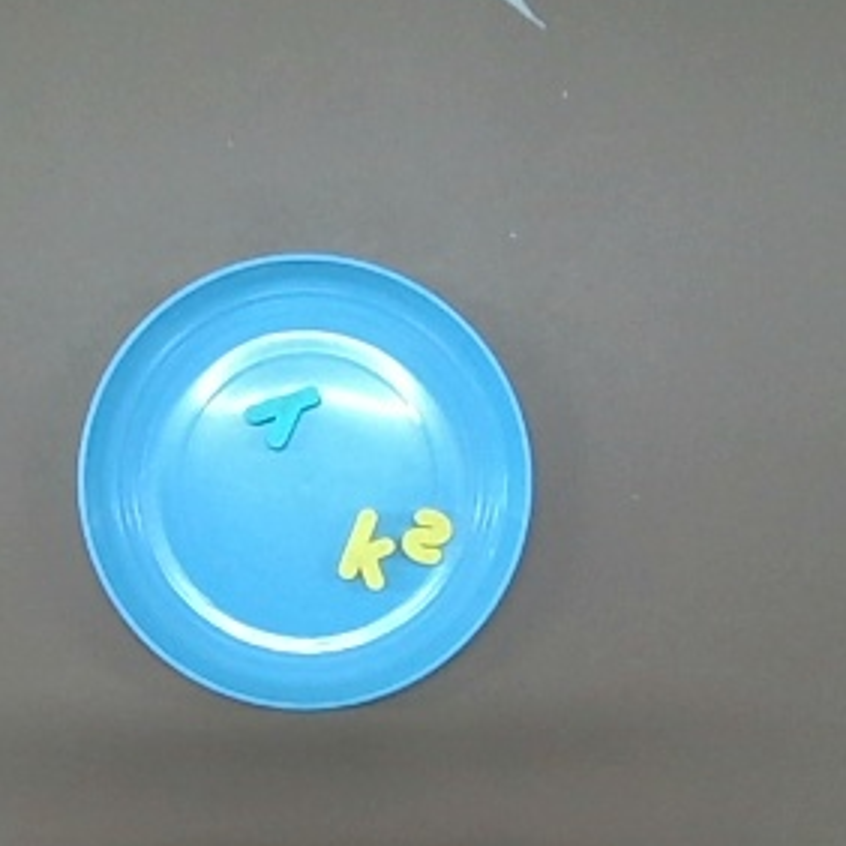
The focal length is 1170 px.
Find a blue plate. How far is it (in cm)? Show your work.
Location: (307, 448)
Opposite edges: (304, 256), (304, 709)
Size in the image = 709 - 256 = 453 px
Actual size ≈ 19.8 cm
Distance from the camera = focal length × actual size / size in the image = 1170 × 19.8 / 453 = 51.1 cm
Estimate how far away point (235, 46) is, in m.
0.51
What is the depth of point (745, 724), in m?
0.54
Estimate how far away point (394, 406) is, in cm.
52.2
